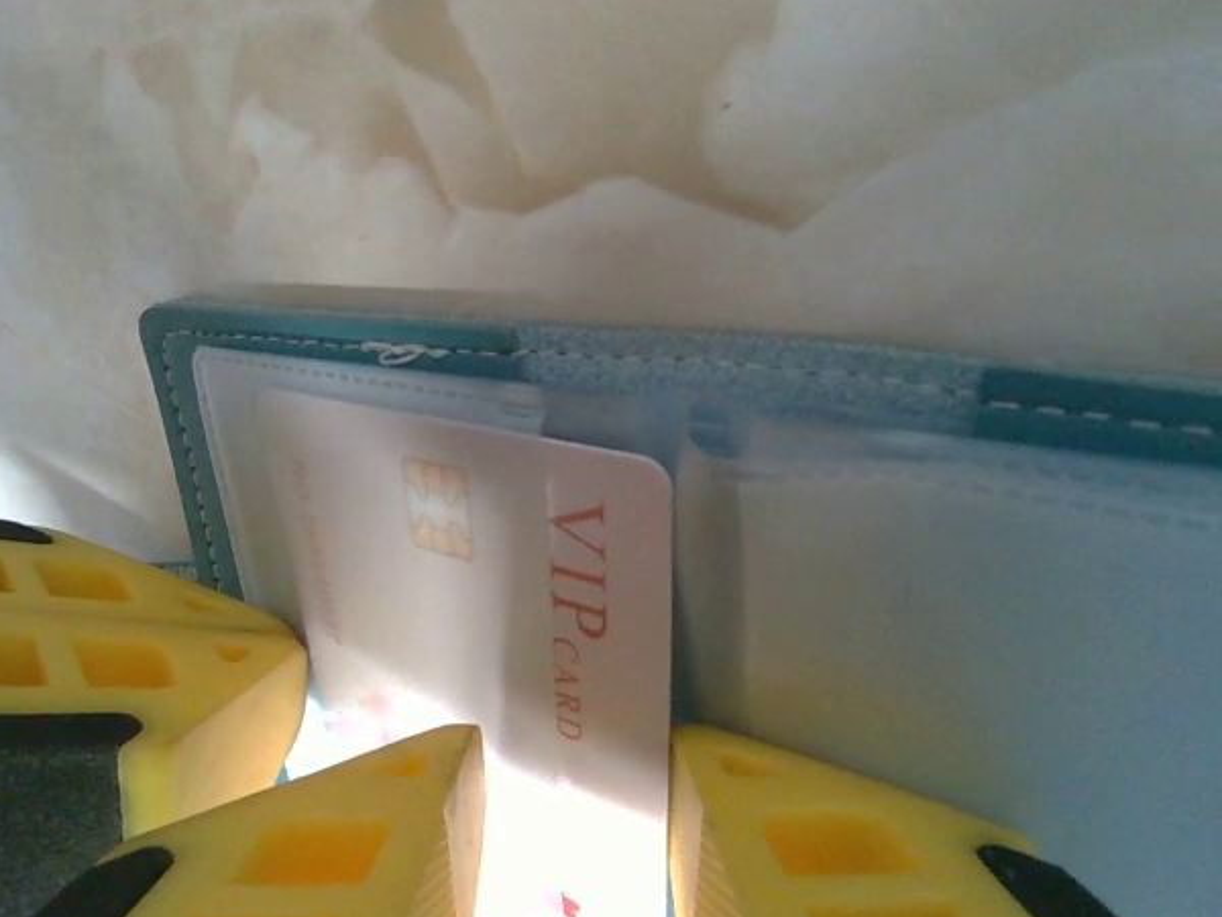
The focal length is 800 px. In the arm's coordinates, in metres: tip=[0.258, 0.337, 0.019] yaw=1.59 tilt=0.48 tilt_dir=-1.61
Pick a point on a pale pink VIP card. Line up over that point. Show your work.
Pale pink VIP card: at (481, 571)
Going straight down, the gripper lands at: (575, 761)
Gap right in the image ~ -0.012 m
Gap up in the image ~ 0.023 m
Image right, in the arm's axes = (cos(yaw), sin(yaw)) = (cos(1.59), sin(1.59)) = (-0.019, 1.000)
Image up, in the arm's axes = (-sin(yaw), cos(yaw)) = (-1.000, -0.019)
Move = gap right * image right + gap up * image up = -0.012 * (-0.019, 1.000) + 0.023 * (-1.000, -0.019) = (-0.023, -0.012) m
Target = tip + move = (0.258, 0.337) + (-0.023, -0.012) = (0.235, 0.325) m
Distance to move = sqrt((-0.023)**2 + (-0.012)**2) = 0.026 m
Lined up already (within 0.02 m)? 0.026 >= 0.02, so no
